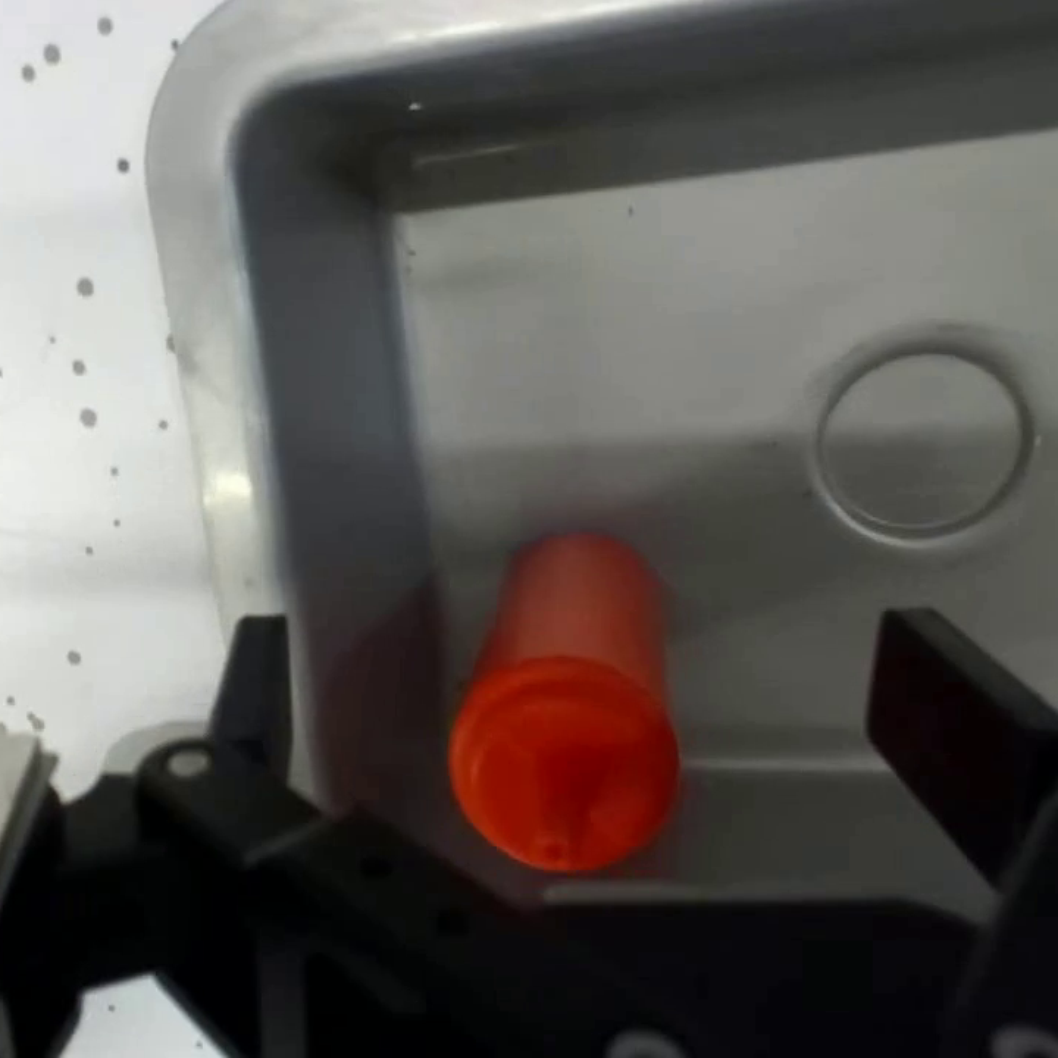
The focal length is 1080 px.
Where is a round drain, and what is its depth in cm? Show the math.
Location: (927, 435)
Edges: (891, 346), (953, 533)
Span in pixels = sqrt((953 - 891)^2 + (533 - 346)^2) = 197 px
True span ≈ 3.9 cm
Depth = focal length * true span / span in pixels = 1080 * 3.9 / 197 = 21.4 cm
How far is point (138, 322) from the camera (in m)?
0.173
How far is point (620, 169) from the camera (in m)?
0.211
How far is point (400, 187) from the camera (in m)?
0.220
